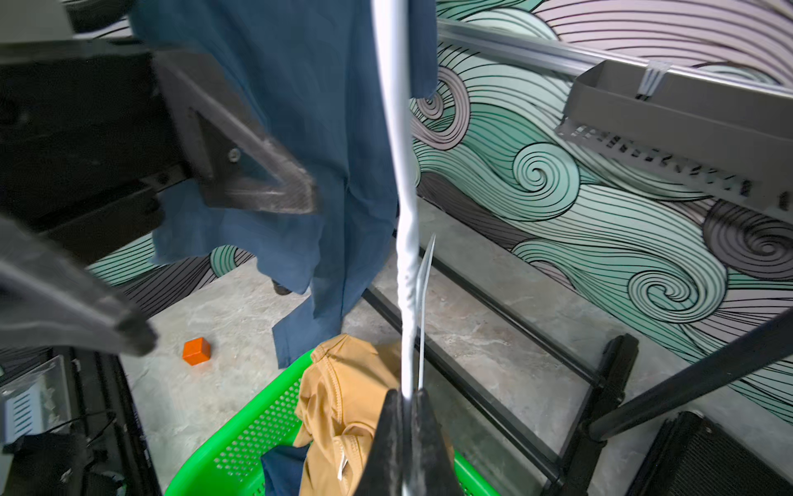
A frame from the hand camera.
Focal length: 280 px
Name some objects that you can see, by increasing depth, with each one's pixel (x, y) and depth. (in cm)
tan garment: [341, 399]; 31.5 cm
green plastic basket: [229, 463]; 35.1 cm
black metal rack: [571, 473]; 36.5 cm
navy blue cloth: [282, 466]; 37.3 cm
orange cube: [197, 351]; 48.1 cm

